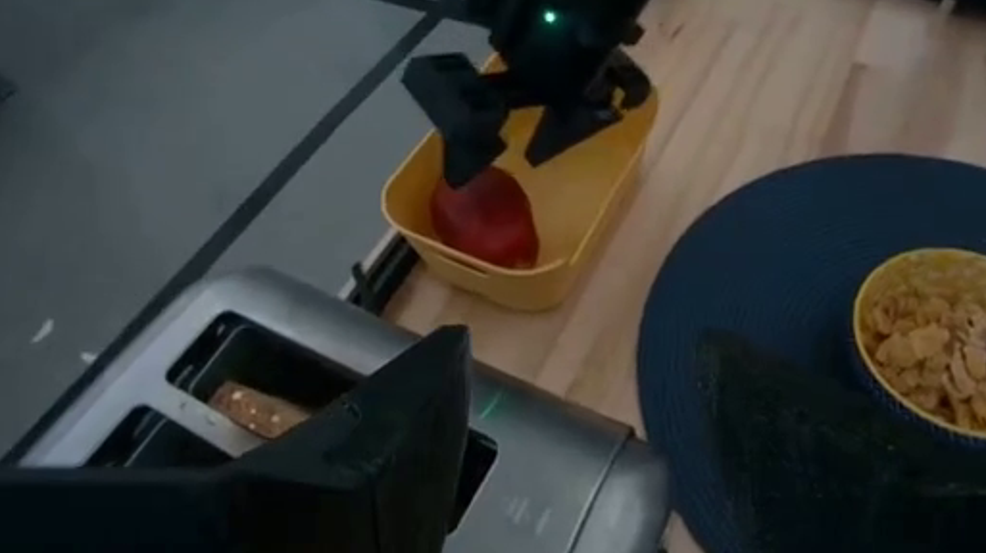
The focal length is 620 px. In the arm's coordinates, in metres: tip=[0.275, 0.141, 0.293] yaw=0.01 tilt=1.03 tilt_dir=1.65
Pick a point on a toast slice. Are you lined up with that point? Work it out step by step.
Toast slice: pixel (266, 415)
Going straight down, the gripper lands at: (615, 537)
Offset right in the picture ~ -0.120 m
Offset up in the picture ~ 0.038 m
Picture right, in the arm's axes = (cos(yaw), sin(yaw)) = (cos(0.01), sin(0.01)) = (1.000, 0.010)
Picture up, in the arm's axes = (-sin(yaw), cos(yaw)) = (-0.010, 1.000)
Move = offset right * picture right + offset up * picture up = -0.120 * (1.000, 0.010) + 0.038 * (-0.010, 1.000) = (-0.120, 0.037) m
New position = tip + move = (0.275, 0.141) + (-0.120, 0.037) = (0.155, 0.178) m
Distance to move = sqrt((-0.120)**2 + 0.037**2) = 0.126 m
Lined up (within 0.02 m)? 0.126 >= 0.02, so no
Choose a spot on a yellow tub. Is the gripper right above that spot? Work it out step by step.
Yellow tub: pixel (573, 187)
Going straight down, the gripper lands at: (615, 537)
Offset right in the picture ~ -0.015 m
Offset up in the picture ~ 0.308 m
Picture right, in the arm's axes = (cos(yaw), sin(yaw)) = (cos(0.01), sin(0.01)) = (1.000, 0.010)
Picture up, in the arm's axes = (-sin(yaw), cos(yaw)) = (-0.010, 1.000)
Move = offset right * picture right + offset up * picture up = -0.015 * (1.000, 0.010) + 0.308 * (-0.010, 1.000) = (-0.018, 0.308) m
New position = tip + move = (0.275, 0.141) + (-0.018, 0.308) = (0.257, 0.449) m
Distance to move = sqrt((-0.018)**2 + 0.308**2) = 0.309 m
Lined up (within 0.02 m)? 0.309 >= 0.02, so no
